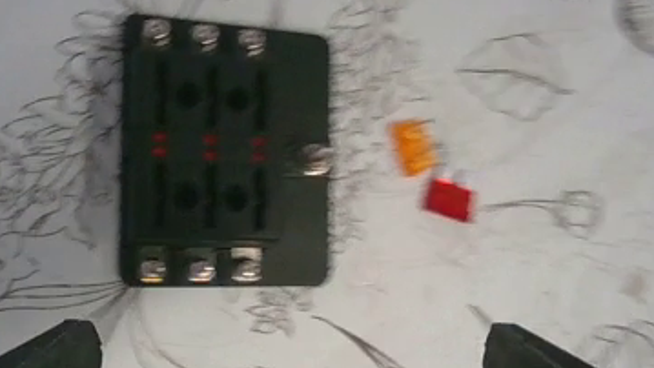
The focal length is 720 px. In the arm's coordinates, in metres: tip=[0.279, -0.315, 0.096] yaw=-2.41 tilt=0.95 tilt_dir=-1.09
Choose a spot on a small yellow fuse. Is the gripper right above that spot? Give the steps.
Small yellow fuse: at (412, 143)
Spot straight below the gripper: (189, 313)
Gap right in the picture: about 0.080 m
Gap up in the picture: about 0.060 m
Picture right, in the arm's axes = (cos(yaw), sin(yaw)) = (cos(-2.41), sin(-2.41)) = (-0.744, -0.668)
Picture up, in the arm's axes = (-sin(yaw), cos(yaw)) = (0.668, -0.744)
Move = gap right * picture right + gap up * picture up = 0.080 * (-0.744, -0.668) + 0.060 * (0.668, -0.744) = (-0.019, -0.098) m
Target = tip + move = (0.279, -0.315) + (-0.019, -0.098) = (0.260, -0.413) m
Distance to move = sqrt((-0.019)^2 + (-0.098)^2) = 0.100 m
Lined up (within 0.02 m)? 0.100 >= 0.02, so no
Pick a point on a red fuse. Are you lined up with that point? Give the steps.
Red fuse: at (449, 197)
Spot straight below the gripper: (189, 313)
Gap right in the picture: about 0.096 m
Gap up in the picture: about 0.041 m
Picture right, in the arm's axes = (cos(yaw), sin(yaw)) = (cos(-2.41), sin(-2.41)) = (-0.744, -0.668)
Picture up, in the arm's axes = (-sin(yaw), cos(yaw)) = (0.668, -0.744)
Move = gap right * picture right + gap up * picture up = 0.096 * (-0.744, -0.668) + 0.041 * (0.668, -0.744) = (-0.044, -0.095) m
Target = tip + move = (0.279, -0.315) + (-0.044, -0.095) = (0.235, -0.410) m
Distance to move = sqrt((-0.044)^2 + (-0.095)^2) = 0.105 m
Lined up (within 0.02 m)? 0.105 >= 0.02, so no
